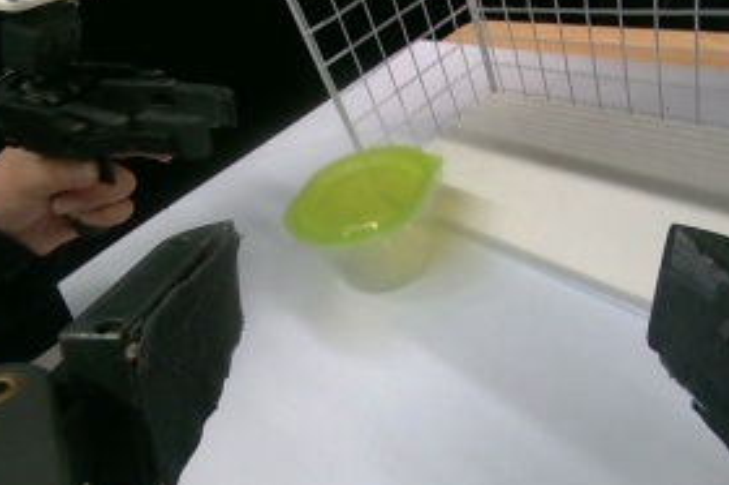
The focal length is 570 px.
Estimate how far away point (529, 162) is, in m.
0.42
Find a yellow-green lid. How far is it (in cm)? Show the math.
Pixel: (365, 194)
Edge pixels: (285, 221), (438, 170)
Apparent size = sqrt((438 - 285)^2 + (221 - 170)^2) = 161 px
True size ≈ 10.8 cm
Distance = focal length * true size / apparent size = 570 * 10.8 / 161 = 38.2 cm
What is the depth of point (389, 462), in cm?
29.2
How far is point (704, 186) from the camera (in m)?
0.34
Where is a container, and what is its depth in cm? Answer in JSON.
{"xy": [389, 225], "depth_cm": 34.2}
